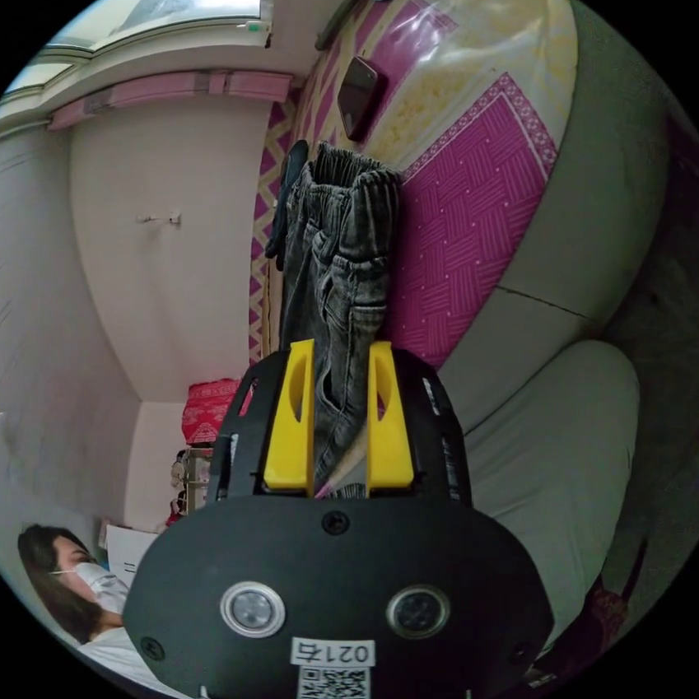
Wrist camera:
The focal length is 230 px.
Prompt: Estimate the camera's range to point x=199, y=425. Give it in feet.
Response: 10.4

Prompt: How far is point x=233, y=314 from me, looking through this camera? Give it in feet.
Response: 9.3

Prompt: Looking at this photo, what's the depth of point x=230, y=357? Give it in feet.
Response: 11.0

